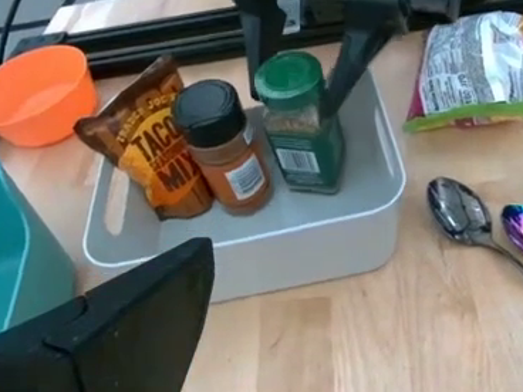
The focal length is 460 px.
**Question:** Determine whether the green-lidded spice jar at pixel (296, 122) must be displaced right or left in the image frame to align with the gripper.
**Answer:** right

**Question:** The taco packet must be brought in line with the gripper. Does it move left or right in the image?
**Answer:** right

**Question:** Where is the white bin at pixel (296, 257) vertically in the frame compared to the dark-lidded jar at pixel (225, 144), up or down?
**Answer:** down

**Question:** I need the taco packet at the white bin at pixel (296, 257). Do I move it left or right in the picture?
**Answer:** right

**Question:** jaws left of the dark-lidded jar at pixel (225, 144)?
**Answer:** no

